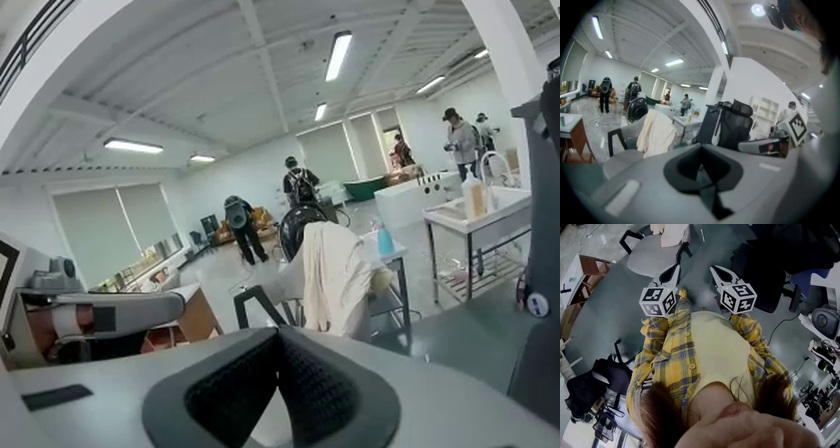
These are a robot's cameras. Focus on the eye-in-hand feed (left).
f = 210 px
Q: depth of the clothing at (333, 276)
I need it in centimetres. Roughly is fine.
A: 60 centimetres
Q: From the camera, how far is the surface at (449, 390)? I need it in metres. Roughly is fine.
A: 0.05 metres
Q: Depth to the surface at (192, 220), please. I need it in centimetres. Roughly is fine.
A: 565 centimetres
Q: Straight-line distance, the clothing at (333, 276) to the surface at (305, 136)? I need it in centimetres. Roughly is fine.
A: 545 centimetres
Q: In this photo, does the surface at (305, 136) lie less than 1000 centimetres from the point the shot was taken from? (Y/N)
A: Y
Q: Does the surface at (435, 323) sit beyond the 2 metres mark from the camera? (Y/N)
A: N
